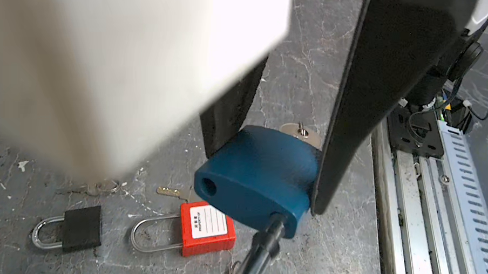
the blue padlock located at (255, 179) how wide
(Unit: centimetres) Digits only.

3.5

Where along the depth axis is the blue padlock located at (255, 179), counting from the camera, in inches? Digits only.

4.6

